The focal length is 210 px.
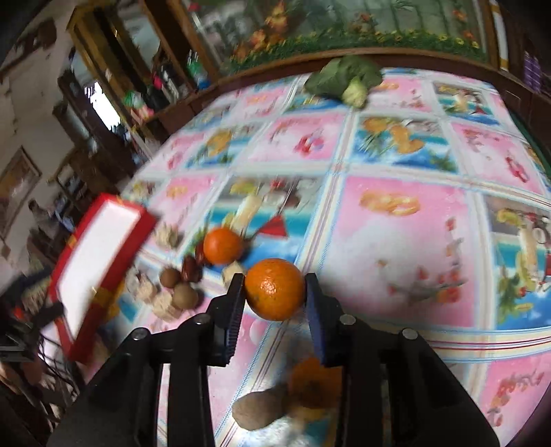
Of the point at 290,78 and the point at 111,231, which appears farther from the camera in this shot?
the point at 290,78

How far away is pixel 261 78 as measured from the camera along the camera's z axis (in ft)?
3.54

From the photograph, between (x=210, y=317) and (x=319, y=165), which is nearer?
(x=210, y=317)

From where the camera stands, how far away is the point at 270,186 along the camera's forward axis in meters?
0.23

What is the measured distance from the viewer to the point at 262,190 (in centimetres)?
22.9

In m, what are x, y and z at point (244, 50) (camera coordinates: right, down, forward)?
(-0.180, -1.117, 0.983)

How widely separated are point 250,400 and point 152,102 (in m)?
1.91

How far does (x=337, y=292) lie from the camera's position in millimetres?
137

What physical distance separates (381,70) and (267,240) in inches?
12.84

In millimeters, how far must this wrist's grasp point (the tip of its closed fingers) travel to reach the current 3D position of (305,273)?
34

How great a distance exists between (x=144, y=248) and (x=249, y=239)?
0.17 m

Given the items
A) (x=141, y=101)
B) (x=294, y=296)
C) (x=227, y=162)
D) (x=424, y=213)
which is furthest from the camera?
(x=141, y=101)

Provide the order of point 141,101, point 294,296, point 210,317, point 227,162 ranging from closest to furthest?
1. point 210,317
2. point 294,296
3. point 227,162
4. point 141,101

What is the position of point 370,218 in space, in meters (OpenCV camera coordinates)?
(0.080, -0.007, 0.161)

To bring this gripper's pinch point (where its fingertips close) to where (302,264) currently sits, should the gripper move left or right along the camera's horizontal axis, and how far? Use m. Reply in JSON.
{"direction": "right", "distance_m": 0.022}

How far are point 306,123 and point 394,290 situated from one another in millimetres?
267

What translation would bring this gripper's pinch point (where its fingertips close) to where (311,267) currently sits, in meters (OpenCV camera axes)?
(0.027, -0.006, 0.026)

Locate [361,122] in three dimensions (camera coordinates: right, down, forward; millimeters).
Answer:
(123, -145, 252)

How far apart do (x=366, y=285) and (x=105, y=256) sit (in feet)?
1.20

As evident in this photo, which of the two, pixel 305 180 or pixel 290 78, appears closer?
pixel 305 180

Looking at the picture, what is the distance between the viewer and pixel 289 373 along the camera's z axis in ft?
0.37

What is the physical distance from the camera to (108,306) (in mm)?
207

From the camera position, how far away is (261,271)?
107 millimetres

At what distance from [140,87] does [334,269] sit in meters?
2.38

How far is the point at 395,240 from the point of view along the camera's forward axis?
0.14 metres

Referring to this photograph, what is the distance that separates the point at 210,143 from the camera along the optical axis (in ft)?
1.24

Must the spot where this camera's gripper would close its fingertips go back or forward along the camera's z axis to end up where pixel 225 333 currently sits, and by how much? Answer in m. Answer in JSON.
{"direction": "back", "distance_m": 0.059}
